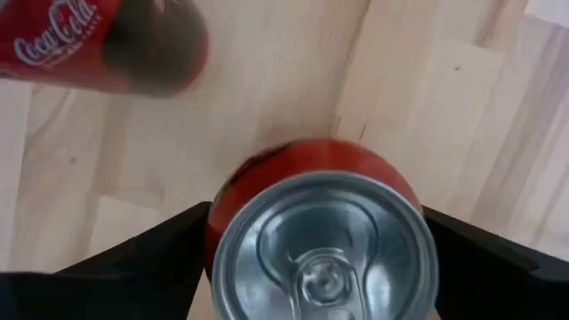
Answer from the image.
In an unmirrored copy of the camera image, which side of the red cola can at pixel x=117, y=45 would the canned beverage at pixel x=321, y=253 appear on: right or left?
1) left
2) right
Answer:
2
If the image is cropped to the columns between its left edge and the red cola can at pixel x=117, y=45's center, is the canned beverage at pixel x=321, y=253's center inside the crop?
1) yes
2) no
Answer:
2
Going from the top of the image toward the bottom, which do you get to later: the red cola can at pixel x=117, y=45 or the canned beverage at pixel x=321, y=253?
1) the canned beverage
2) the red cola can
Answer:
1
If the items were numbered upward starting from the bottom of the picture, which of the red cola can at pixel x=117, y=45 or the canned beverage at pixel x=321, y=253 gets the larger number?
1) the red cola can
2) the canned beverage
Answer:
1
